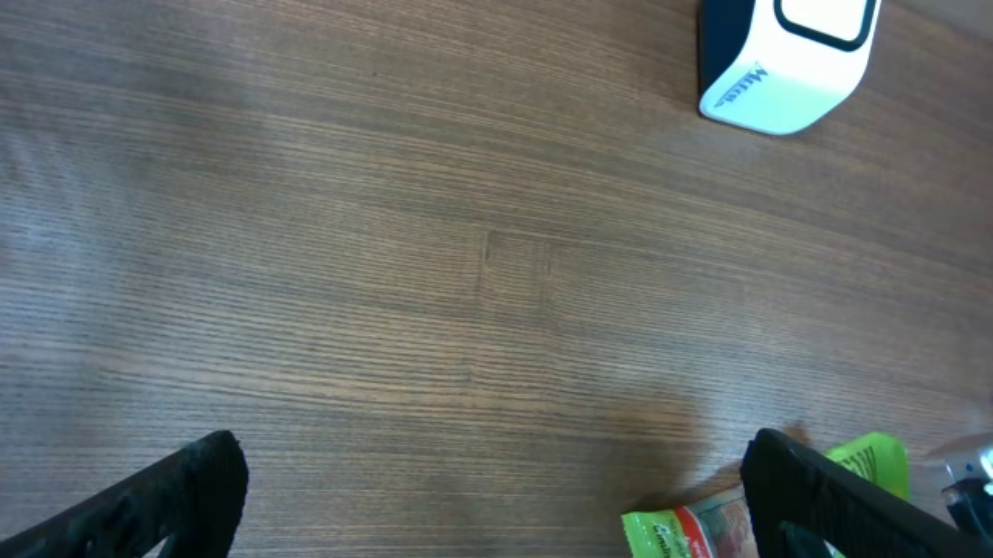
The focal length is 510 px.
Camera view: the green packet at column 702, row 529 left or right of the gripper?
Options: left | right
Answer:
right
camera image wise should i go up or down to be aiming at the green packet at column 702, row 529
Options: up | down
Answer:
down
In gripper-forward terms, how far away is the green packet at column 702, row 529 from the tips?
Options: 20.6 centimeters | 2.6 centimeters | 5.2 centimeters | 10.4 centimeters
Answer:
10.4 centimeters
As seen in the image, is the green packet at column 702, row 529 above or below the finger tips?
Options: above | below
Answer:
below
